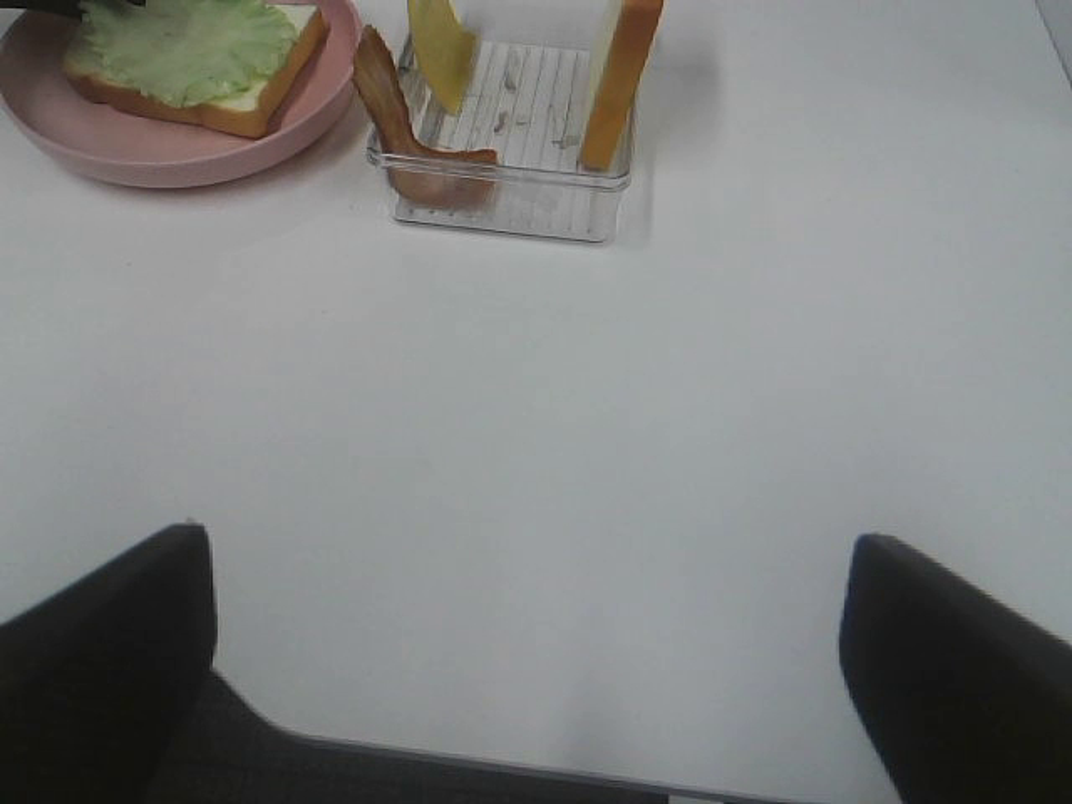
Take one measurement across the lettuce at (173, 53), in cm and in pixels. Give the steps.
Actual size: about 10.6 cm
Endpoints: (96, 53), (287, 53)
Size in pixels = 287 - 96 = 191 px
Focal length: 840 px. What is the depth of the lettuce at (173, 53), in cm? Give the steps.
Distance from the camera = focal length * actual size / size in pixels = 840 * 10.6 / 191 = 46.6 cm
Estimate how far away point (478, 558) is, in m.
0.345
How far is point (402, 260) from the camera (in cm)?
43.6
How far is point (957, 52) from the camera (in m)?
0.552
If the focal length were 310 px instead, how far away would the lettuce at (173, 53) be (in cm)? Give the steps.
Distance from the camera = focal length * actual size / size in pixels = 310 * 10.6 / 191 = 17.2 cm
